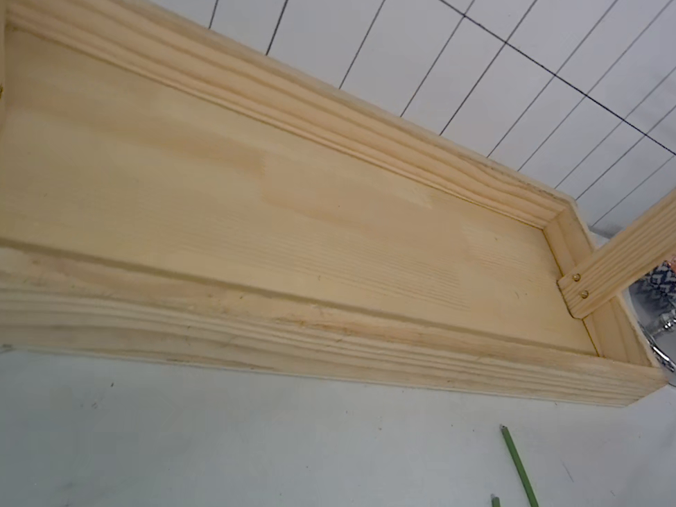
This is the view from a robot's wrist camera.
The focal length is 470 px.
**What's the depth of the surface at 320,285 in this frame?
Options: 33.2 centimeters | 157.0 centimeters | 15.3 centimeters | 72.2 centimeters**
33.2 centimeters

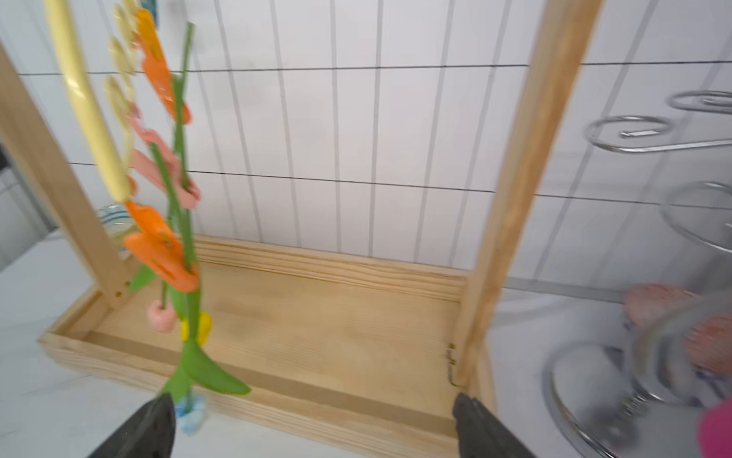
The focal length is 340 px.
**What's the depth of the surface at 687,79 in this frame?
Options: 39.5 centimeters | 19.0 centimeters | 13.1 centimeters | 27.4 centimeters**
39.5 centimeters

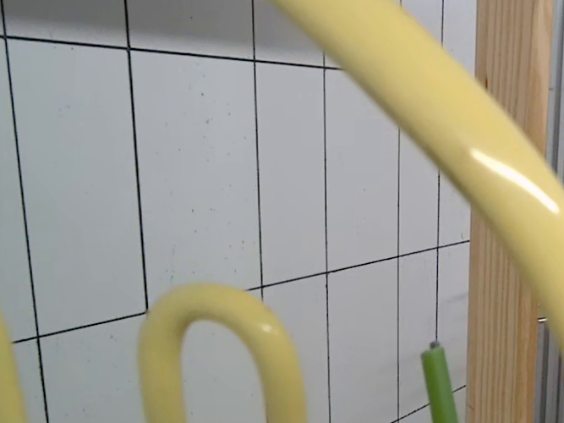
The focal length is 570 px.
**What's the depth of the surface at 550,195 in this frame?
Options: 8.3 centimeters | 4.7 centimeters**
4.7 centimeters

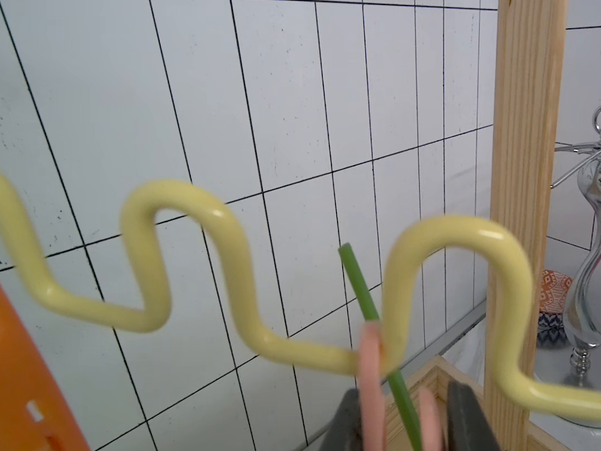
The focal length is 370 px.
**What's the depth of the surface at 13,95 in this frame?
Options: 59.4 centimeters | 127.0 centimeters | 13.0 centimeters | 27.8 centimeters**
27.8 centimeters

